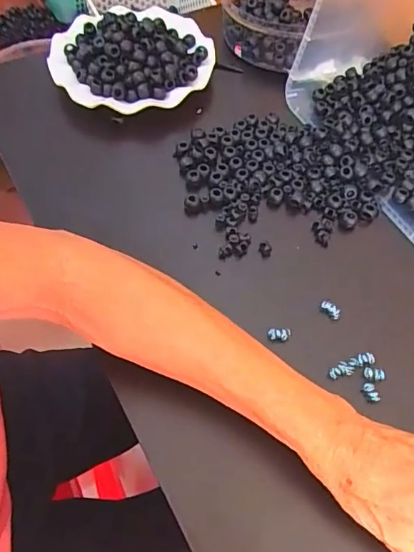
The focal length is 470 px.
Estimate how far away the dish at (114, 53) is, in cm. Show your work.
Endpoints: (46, 62), (216, 62)
Real span ≈ 19.3 cm
Span in the image = 216 - 46 = 170 px
Depth = focal length * real span / span in the image = 470 * 19.3 / 170 = 53.4 cm
